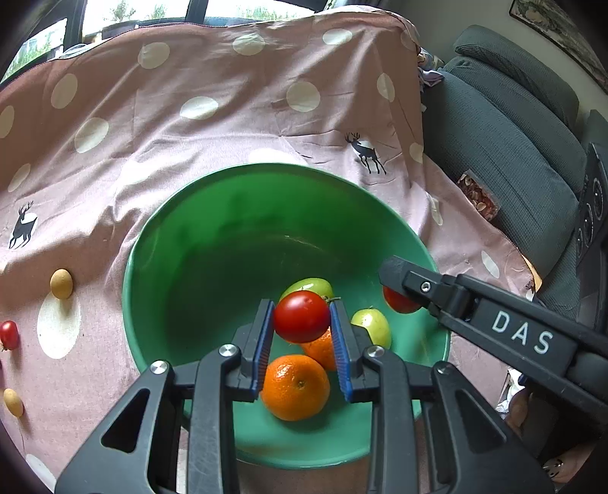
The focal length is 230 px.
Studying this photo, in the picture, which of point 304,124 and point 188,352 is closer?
point 188,352

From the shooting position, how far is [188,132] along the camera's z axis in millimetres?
293

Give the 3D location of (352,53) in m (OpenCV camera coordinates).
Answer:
(0.100, -0.413, 0.356)

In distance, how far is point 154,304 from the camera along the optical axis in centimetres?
11.5

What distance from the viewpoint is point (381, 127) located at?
16.36 inches

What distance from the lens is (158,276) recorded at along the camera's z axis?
0.416 feet

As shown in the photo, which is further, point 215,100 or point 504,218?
point 504,218

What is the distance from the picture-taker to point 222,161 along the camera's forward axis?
283 mm

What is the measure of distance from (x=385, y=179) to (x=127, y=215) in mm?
397

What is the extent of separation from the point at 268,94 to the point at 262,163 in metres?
0.30

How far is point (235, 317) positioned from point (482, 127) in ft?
2.34

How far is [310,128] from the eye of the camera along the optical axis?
1.259 feet

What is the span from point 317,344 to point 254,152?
278 millimetres

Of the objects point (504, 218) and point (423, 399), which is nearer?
point (423, 399)

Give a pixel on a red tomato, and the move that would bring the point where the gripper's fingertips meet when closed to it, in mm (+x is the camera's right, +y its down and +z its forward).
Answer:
(302, 315), offset (-1, -3, -22)

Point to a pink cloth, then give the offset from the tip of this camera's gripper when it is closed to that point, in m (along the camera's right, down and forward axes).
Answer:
(190, 125), offset (-0.179, -0.227, 0.167)

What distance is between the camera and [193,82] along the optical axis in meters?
0.31

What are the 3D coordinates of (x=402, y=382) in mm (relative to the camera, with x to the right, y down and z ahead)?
(31, 43, 61)

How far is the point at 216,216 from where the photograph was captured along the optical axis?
17.7 centimetres
